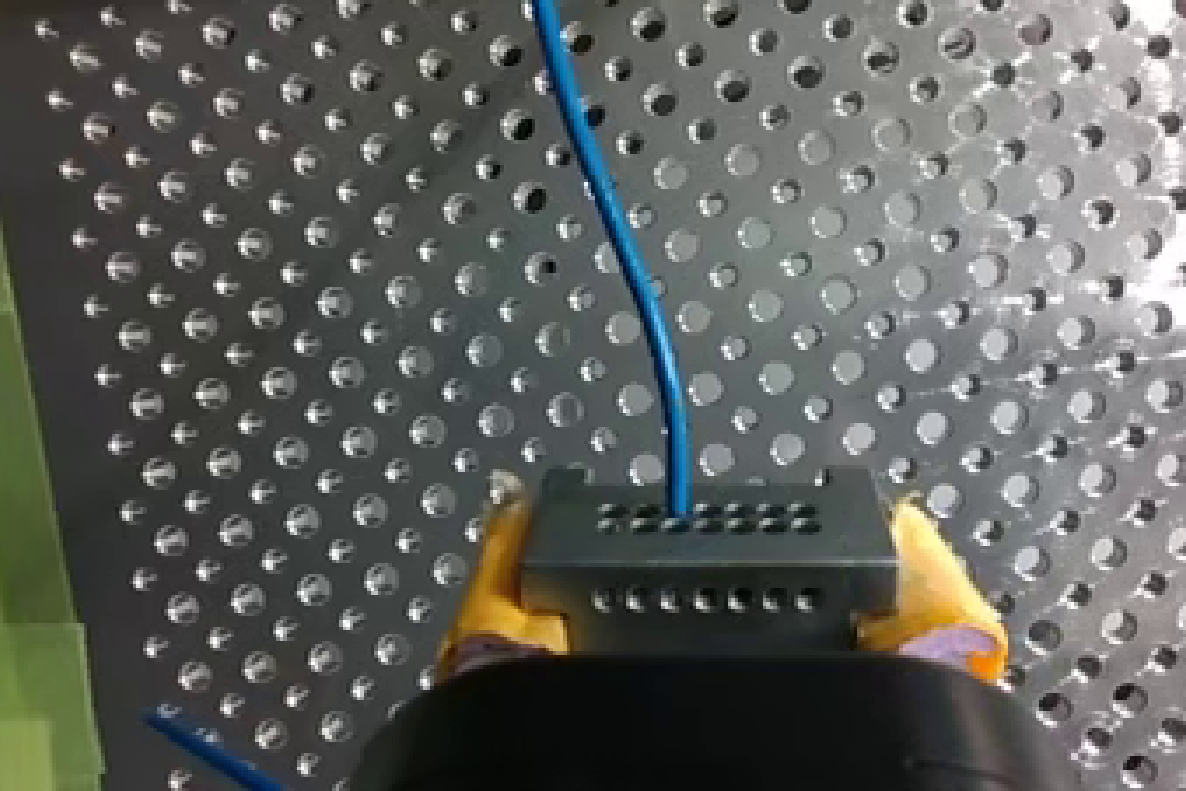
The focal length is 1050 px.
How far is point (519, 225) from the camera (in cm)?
29.3
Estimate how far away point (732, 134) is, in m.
0.287
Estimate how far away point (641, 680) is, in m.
0.083
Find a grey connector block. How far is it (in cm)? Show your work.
Position in the image: (750, 575)
Edge pixels: (523, 561), (893, 561)
Span in the image = 893 - 523 = 370 px
Actual span ≈ 4.1 cm
Distance from the camera = focal length × actual span / span in the image = 1050 × 4.1 / 370 = 11.6 cm
